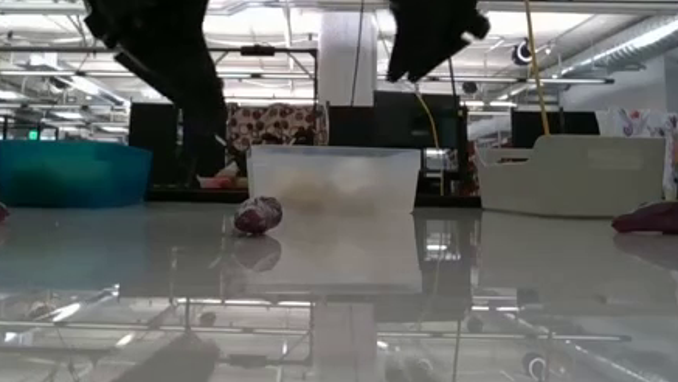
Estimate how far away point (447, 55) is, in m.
0.561
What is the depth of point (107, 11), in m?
0.238
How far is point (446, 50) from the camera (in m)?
0.562
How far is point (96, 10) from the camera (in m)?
0.239
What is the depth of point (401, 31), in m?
0.513
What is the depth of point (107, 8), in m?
0.237
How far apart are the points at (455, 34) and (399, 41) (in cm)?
8.6
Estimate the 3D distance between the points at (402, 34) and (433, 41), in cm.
3.6
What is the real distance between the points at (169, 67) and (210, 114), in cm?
3.8
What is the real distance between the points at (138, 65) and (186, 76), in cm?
9.2
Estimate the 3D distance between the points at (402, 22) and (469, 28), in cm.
13.6
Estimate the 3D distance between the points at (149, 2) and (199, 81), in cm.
6.7
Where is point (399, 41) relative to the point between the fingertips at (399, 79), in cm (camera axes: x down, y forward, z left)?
-3.6, -4.5, 1.0
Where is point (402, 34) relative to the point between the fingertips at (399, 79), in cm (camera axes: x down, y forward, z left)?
-4.1, -4.7, 0.7
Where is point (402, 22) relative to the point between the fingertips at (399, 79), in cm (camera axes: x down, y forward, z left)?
-5.2, -5.5, 0.9
